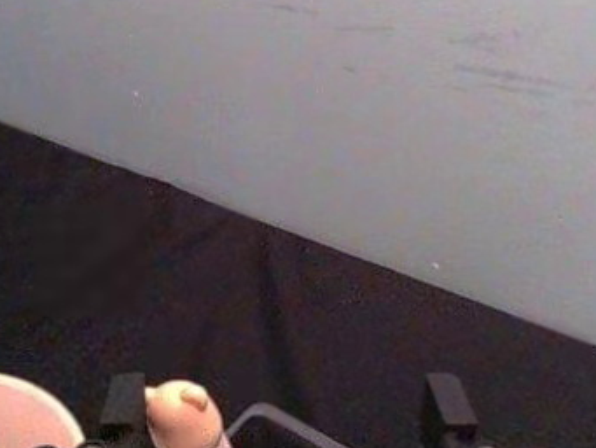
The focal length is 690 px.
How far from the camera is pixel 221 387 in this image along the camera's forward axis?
15.84 inches

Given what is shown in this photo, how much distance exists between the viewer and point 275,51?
500 mm

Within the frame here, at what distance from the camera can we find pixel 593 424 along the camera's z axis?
0.398 meters

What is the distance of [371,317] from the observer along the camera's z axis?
0.464m

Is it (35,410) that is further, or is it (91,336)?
(91,336)

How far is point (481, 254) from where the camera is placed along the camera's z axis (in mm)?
485

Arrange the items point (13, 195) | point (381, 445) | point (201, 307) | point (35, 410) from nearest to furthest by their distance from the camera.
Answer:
1. point (35, 410)
2. point (381, 445)
3. point (201, 307)
4. point (13, 195)

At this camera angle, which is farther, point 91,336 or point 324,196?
point 324,196

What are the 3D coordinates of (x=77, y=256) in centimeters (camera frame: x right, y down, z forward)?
(-16.4, 2.4, 50.5)

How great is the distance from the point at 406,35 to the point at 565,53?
0.097 meters

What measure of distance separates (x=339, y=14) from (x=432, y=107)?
8.8 centimetres

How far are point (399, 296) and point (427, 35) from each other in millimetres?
176

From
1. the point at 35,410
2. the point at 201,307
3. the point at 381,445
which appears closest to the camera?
the point at 35,410

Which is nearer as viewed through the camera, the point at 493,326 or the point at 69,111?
the point at 493,326

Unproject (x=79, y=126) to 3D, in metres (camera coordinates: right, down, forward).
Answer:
(-0.211, -0.094, 0.648)

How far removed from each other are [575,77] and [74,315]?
1.124 feet

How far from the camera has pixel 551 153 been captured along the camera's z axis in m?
0.429

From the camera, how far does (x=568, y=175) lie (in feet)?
1.410

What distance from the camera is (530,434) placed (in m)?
0.388

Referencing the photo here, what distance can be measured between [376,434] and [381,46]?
0.243 metres

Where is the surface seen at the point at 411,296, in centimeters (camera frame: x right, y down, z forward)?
(7.8, 4.9, 48.5)

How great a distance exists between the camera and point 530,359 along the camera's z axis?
17.33 inches

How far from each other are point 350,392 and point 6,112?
49.7 cm
